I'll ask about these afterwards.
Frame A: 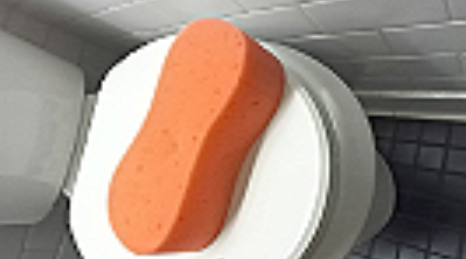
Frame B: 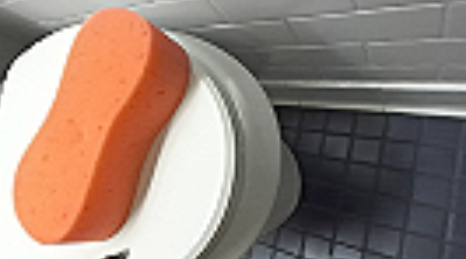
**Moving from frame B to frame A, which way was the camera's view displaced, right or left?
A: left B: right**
A

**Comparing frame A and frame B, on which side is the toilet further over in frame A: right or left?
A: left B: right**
B

